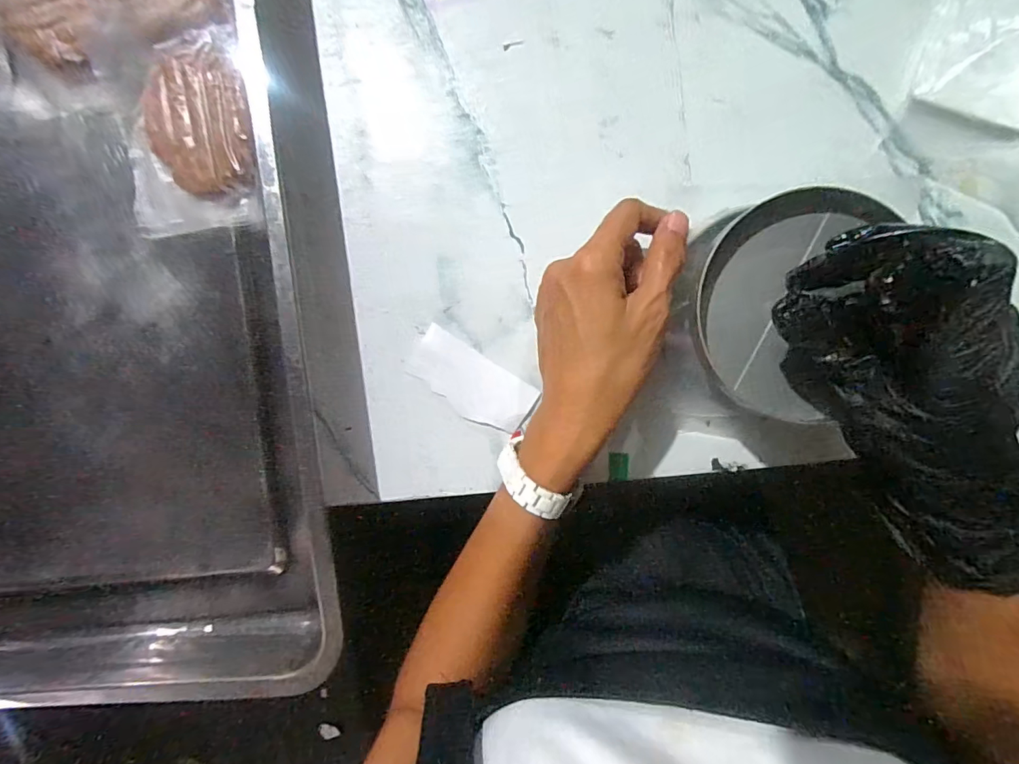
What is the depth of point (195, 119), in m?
0.299
